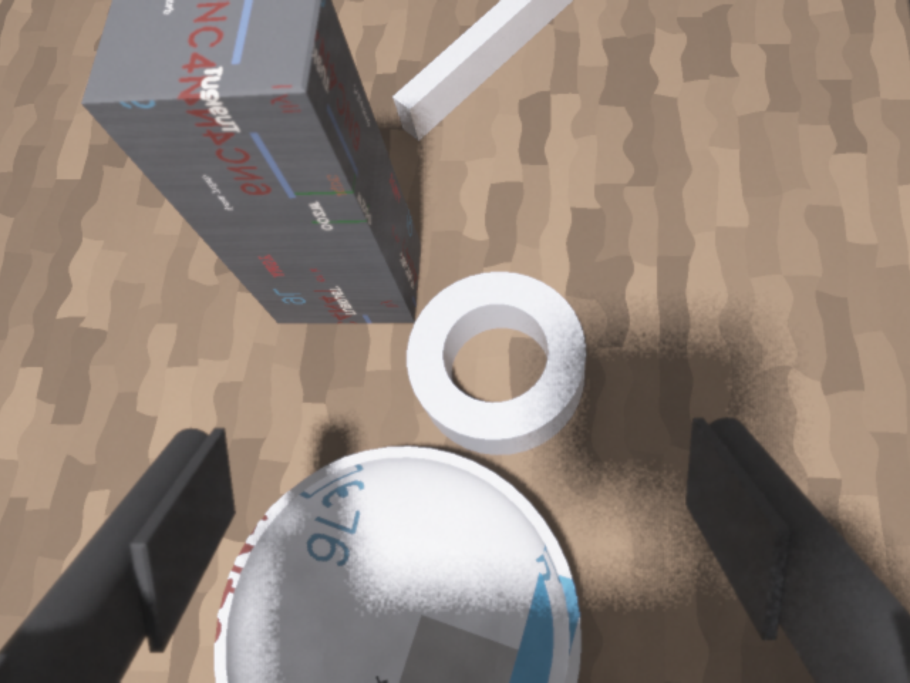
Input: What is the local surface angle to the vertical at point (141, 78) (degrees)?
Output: 90 degrees
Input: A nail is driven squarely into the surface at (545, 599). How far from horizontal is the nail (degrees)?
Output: 44 degrees
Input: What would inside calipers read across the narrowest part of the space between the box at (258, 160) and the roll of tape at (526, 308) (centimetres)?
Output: 0.7cm
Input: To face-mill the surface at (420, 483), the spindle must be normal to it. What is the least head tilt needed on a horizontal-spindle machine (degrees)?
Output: 42 degrees
